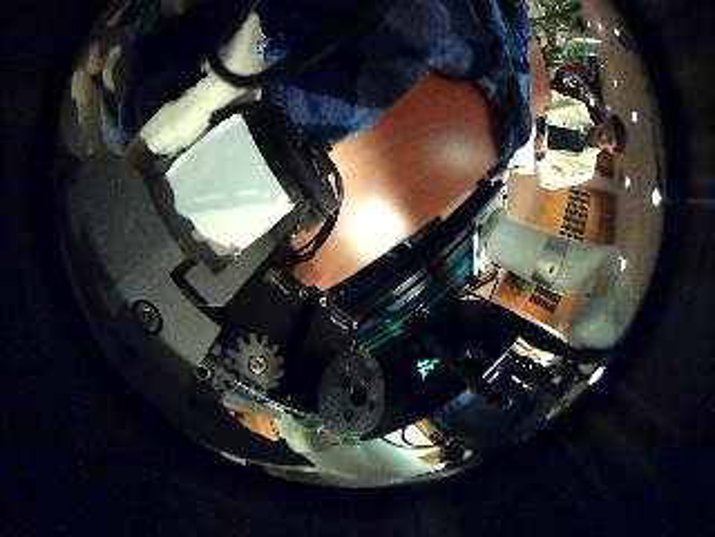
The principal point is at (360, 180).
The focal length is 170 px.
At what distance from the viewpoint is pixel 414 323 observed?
0.25 meters

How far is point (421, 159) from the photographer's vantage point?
0.11m

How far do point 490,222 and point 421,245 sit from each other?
0.482 ft

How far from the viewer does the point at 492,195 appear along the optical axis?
0.26 metres

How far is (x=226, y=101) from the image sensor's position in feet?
0.20

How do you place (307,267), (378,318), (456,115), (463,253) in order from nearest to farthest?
(307,267) → (456,115) → (378,318) → (463,253)

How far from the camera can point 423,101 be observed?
4.01 inches

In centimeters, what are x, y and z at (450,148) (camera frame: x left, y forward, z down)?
(-6.9, 11.9, -2.5)

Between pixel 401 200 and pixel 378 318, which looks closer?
pixel 401 200

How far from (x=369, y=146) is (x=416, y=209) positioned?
0.06 m

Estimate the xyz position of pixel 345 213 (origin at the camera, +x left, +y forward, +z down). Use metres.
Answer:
(0.008, 0.095, 0.018)

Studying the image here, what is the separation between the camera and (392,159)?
0.10 metres

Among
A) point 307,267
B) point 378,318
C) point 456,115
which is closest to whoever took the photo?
point 307,267

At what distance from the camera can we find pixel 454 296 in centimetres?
29.0

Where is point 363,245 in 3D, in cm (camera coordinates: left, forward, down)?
(-0.2, 10.3, 4.0)

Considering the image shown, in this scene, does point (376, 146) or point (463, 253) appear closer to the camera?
point (376, 146)

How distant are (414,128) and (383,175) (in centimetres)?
3.7

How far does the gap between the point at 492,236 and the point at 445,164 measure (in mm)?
246

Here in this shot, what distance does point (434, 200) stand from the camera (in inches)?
4.79

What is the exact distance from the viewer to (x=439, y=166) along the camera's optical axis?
11.7 cm

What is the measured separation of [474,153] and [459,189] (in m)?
0.04

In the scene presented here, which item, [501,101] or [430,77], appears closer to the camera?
[430,77]

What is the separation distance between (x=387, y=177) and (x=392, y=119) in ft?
0.11
